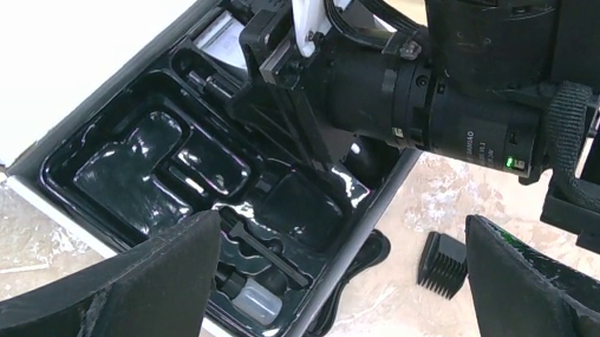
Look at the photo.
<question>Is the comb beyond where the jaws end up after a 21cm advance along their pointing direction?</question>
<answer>No.</answer>
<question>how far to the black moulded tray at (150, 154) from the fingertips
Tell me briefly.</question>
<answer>Roughly 25.2cm.</answer>
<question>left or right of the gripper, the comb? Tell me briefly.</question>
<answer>Right, as far as I can tell.</answer>
